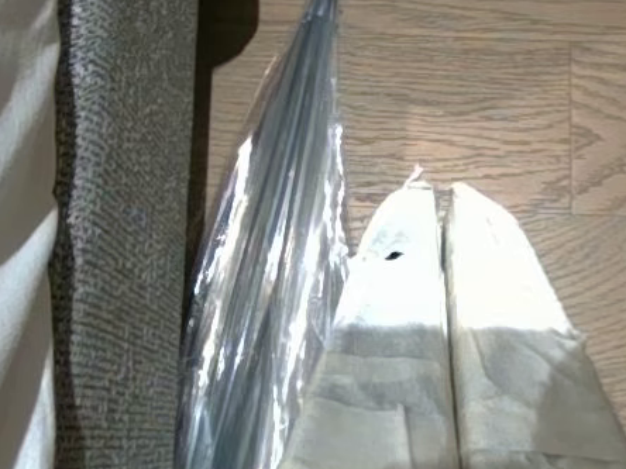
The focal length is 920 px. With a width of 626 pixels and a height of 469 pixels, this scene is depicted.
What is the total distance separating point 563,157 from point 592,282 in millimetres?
95

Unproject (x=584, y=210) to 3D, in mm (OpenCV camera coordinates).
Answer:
(196, -17, 656)

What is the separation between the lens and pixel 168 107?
494 millimetres

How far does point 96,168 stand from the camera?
36.9cm

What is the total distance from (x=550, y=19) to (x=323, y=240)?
245 mm

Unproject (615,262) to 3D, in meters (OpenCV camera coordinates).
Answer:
(0.216, 0.020, 0.647)

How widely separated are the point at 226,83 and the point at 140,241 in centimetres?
27.8

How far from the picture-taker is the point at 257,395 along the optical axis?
0.580 metres

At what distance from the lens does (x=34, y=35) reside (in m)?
0.312

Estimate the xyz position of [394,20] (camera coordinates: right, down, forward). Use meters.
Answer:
(0.060, -0.162, 0.693)

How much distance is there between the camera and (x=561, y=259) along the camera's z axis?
25.65 inches

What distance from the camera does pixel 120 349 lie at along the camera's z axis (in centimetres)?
40.0

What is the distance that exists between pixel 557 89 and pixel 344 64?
160mm

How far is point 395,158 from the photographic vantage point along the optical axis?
2.196ft

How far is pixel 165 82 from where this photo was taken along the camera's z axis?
0.486m

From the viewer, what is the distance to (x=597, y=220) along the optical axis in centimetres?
65.4

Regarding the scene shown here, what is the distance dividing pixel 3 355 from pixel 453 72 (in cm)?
47.8
